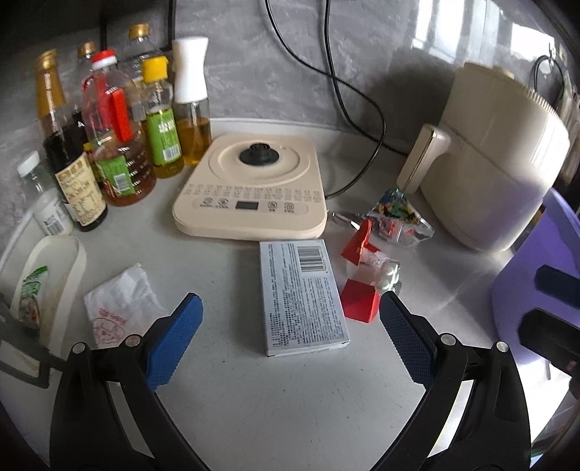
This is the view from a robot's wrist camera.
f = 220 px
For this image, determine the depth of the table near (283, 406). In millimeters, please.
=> About 130 millimeters.
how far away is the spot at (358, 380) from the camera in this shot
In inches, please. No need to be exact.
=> About 6 inches.
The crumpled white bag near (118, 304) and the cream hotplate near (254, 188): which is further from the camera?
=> The cream hotplate.
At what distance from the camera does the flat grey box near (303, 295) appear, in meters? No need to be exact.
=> About 0.17 meters.
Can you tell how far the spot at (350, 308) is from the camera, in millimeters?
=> About 179 millimeters.
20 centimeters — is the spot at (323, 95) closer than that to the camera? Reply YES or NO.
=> NO.
